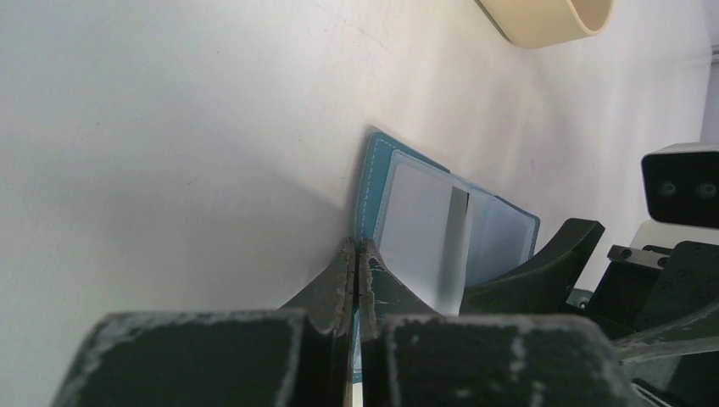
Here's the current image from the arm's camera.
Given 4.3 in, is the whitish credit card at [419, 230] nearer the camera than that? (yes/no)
No.
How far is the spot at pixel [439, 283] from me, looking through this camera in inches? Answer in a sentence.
I'd say 7.6 in.
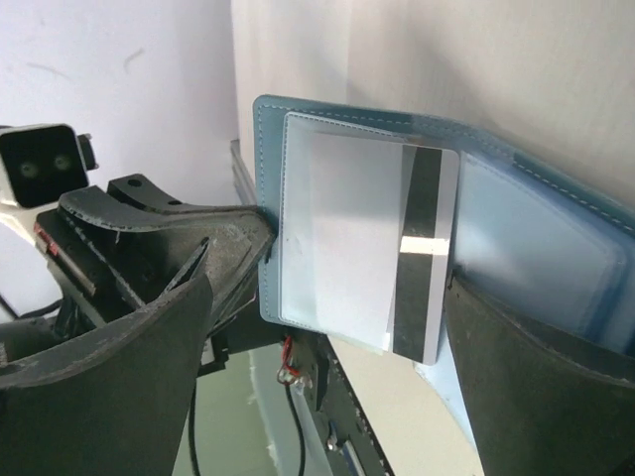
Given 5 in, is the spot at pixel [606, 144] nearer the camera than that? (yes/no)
Yes.
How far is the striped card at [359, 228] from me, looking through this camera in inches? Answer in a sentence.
I'd say 6.1 in.
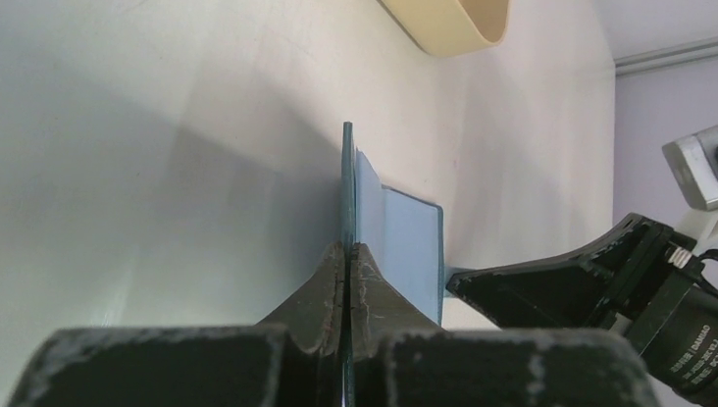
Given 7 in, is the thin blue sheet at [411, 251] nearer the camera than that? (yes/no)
No.
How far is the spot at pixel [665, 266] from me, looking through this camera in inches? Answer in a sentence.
I'd say 8.6 in.
